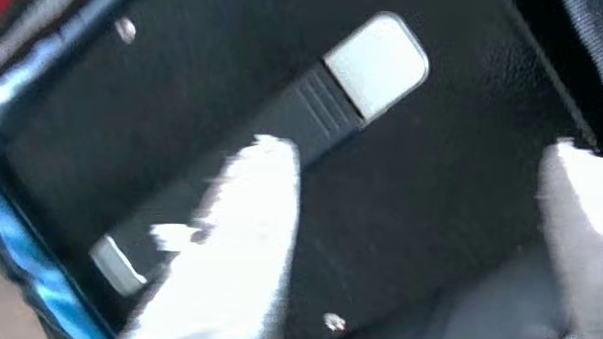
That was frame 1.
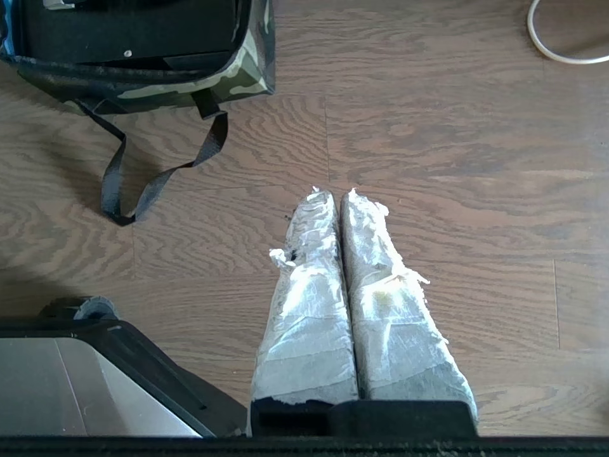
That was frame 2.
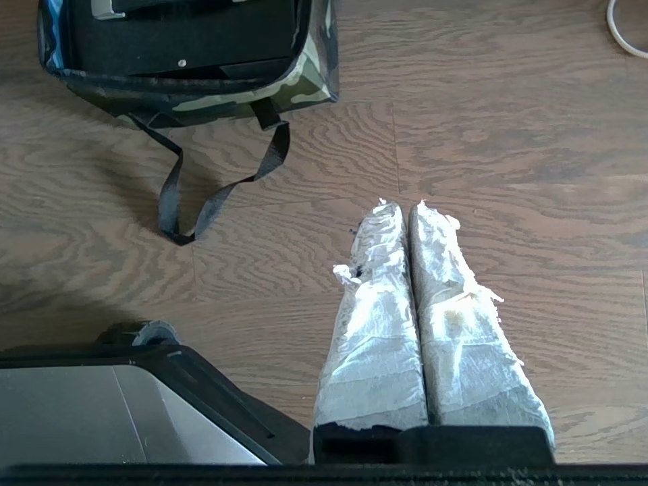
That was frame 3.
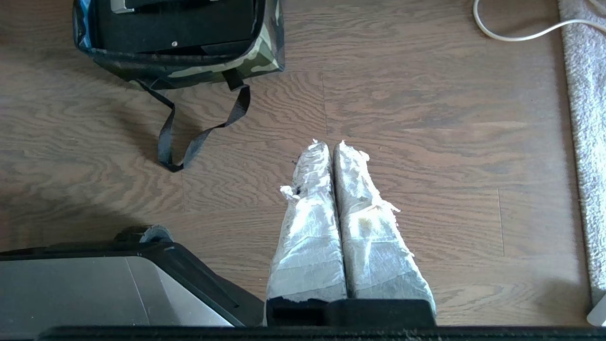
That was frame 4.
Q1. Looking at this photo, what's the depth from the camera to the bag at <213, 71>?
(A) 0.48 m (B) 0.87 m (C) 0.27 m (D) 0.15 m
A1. (A)

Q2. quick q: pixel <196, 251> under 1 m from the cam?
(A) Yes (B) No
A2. (A)

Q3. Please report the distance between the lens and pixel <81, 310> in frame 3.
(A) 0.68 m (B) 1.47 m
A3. (A)

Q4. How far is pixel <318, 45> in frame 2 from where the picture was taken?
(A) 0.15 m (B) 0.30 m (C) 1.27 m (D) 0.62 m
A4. (D)

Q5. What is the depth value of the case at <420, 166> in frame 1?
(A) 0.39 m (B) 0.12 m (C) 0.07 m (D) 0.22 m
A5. (D)

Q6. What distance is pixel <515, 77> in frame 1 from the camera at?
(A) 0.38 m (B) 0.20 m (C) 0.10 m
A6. (B)

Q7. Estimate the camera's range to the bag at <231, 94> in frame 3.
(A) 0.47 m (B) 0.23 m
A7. (A)

